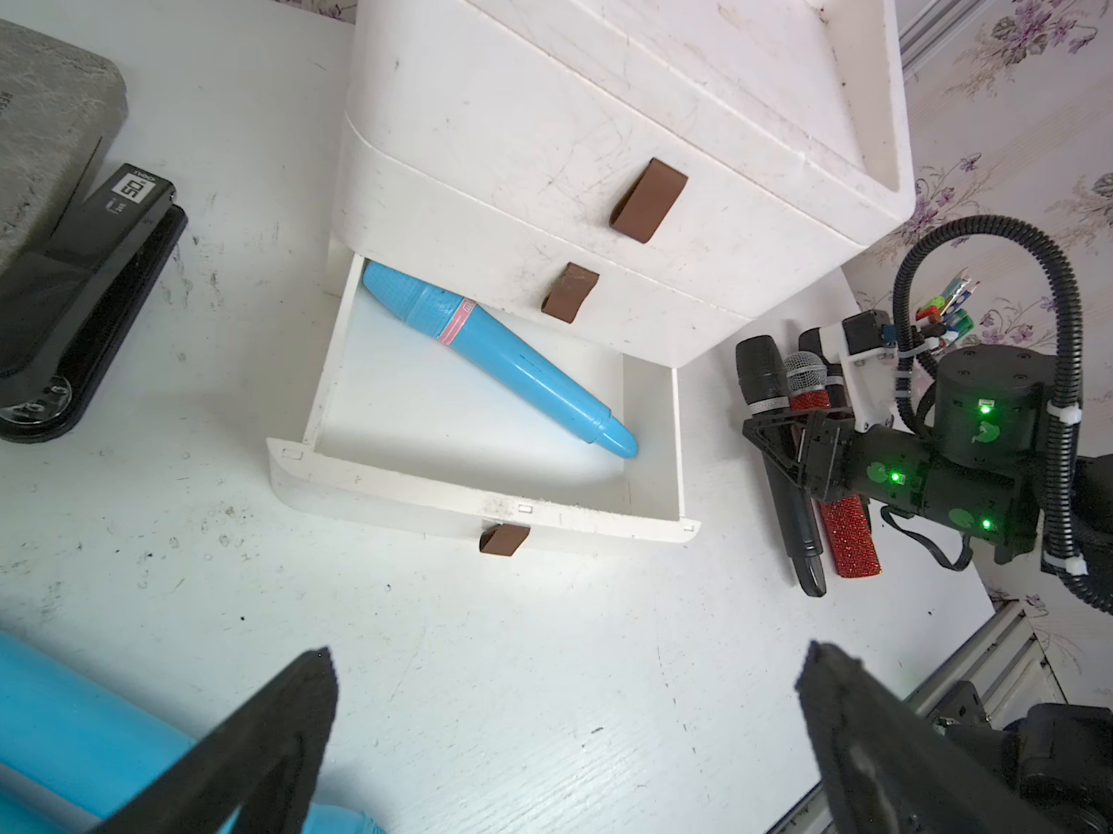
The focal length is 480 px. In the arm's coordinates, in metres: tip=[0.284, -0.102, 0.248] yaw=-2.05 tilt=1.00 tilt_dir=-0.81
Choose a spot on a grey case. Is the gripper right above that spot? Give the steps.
Grey case: at (11, 115)
Spot straight below the gripper: (387, 656)
Gap right in the picture ≈ -0.238 m
Gap up in the picture ≈ 0.244 m
Picture right, in the arm's axes = (cos(yaw), sin(yaw)) = (cos(-2.05), sin(-2.05)) = (-0.461, -0.887)
Picture up, in the arm's axes = (-sin(yaw), cos(yaw)) = (0.887, -0.461)
Move = gap right · picture right + gap up · picture up = -0.238 · (-0.461, -0.887) + 0.244 · (0.887, -0.461) = (0.326, 0.099) m
Goal = tip + move = (0.284, -0.102) + (0.326, 0.099) = (0.610, -0.003) m
Length of the move = √(0.326² + 0.099²) = 0.341 m
Lined up (within 0.02 m)? 0.341 ≥ 0.02, so no
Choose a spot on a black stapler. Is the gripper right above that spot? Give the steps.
Black stapler: at (31, 347)
Spot straight below the gripper: (387, 656)
Gap right in the picture ≈ -0.178 m
Gap up in the picture ≈ 0.116 m
Picture right, in the arm's axes = (cos(yaw), sin(yaw)) = (cos(-2.05), sin(-2.05)) = (-0.461, -0.887)
Picture up, in the arm's axes = (-sin(yaw), cos(yaw)) = (0.887, -0.461)
Move = gap right · picture right + gap up · picture up = -0.178 · (-0.461, -0.887) + 0.116 · (0.887, -0.461) = (0.185, 0.104) m
Goal = tip + move = (0.284, -0.102) + (0.185, 0.104) = (0.469, 0.002) m
Length of the move = √(0.185² + 0.104²) = 0.212 m
Lined up (within 0.02 m)? 0.212 ≥ 0.02, so no
